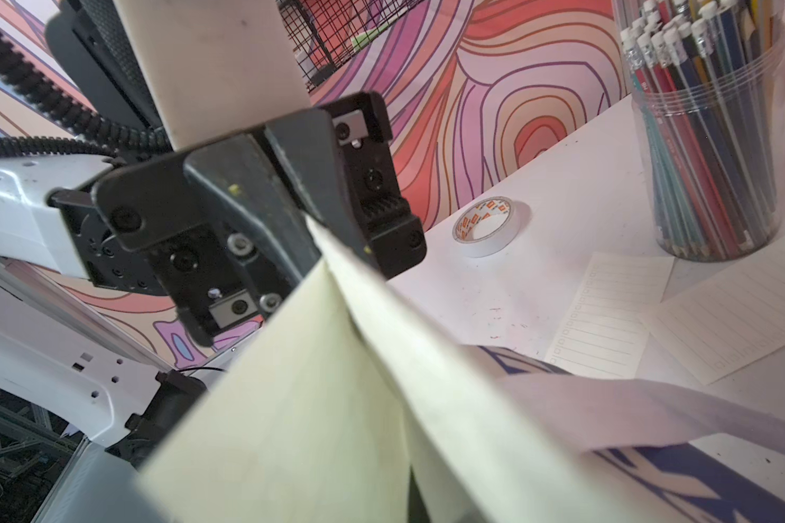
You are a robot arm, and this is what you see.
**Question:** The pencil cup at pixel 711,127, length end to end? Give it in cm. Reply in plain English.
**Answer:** The true length of the pencil cup at pixel 711,127, not its pixel size, is 17.7 cm.

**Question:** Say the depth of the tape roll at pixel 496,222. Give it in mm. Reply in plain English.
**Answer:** Looking through the camera, the tape roll at pixel 496,222 is about 506 mm away.

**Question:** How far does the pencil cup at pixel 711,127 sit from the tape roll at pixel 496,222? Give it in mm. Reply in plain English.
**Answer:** The actual distance between the tape roll at pixel 496,222 and the pencil cup at pixel 711,127 is close to 276 mm.

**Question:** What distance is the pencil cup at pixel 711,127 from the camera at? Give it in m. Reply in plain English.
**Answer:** The z-distance from the camera to the pencil cup at pixel 711,127 is 0.244 m.

